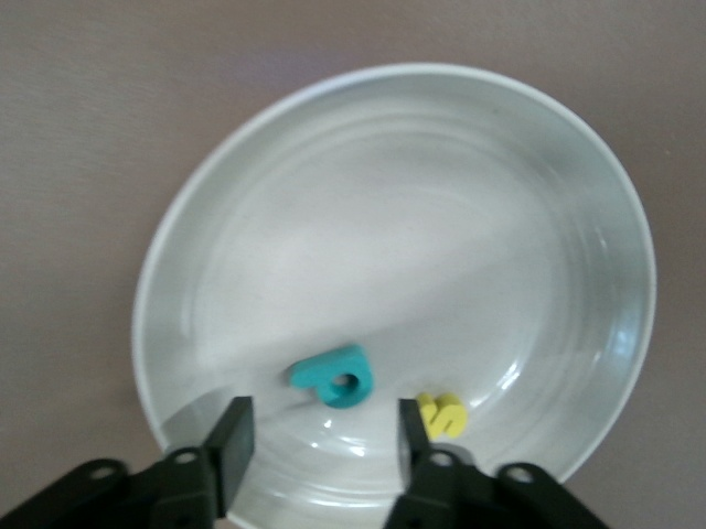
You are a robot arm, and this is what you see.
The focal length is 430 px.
Depth reading at the plate @ <441, 144>? Give it in m. No need to be exact.

0.16

How far does the spot at <225, 58> lie from the point of view of this shot? Give it in m. No need to be exact.

0.15

Figure out the depth difference between the spot at <342, 114> and the closer spot at <211, 455>
Give it in m. No need to be exact.

0.02

Which has the larger distance to the camera, the spot at <562, 155> or the spot at <536, 503>?

spot at <562, 155>

How distant is the plate @ <441, 144> from the spot at <535, 201>? Give it in m. No need to be exact.

0.05

